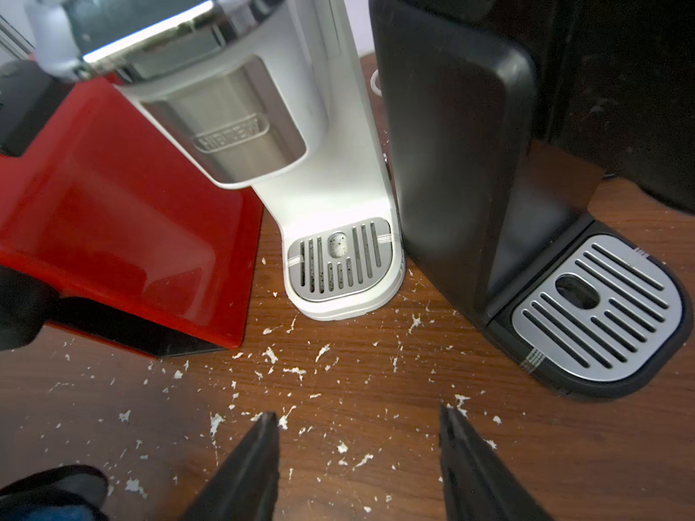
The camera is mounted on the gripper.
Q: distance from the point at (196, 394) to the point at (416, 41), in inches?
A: distance from the point at (196, 394) to the point at (416, 41) is roughly 12.5 inches
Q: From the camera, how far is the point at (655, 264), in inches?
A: The range from the camera to the point at (655, 264) is 7.7 inches.
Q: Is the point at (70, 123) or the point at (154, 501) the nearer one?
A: Comparing the point at (70, 123) with the point at (154, 501), the nearer to the camera is the point at (70, 123).
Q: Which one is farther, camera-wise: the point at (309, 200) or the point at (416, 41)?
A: Of the point at (309, 200) and the point at (416, 41), the more remote from the camera is the point at (309, 200).
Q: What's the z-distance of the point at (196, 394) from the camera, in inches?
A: From the lens, the point at (196, 394) is about 11.2 inches away.
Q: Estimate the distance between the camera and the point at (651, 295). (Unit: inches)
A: The distance between the lens and the point at (651, 295) is 7.4 inches.
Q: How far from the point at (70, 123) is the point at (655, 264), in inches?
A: The point at (655, 264) and the point at (70, 123) are 15.5 inches apart.
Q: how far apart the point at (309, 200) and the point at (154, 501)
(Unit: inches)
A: Taking depth into account, the point at (309, 200) and the point at (154, 501) are 10.9 inches apart.
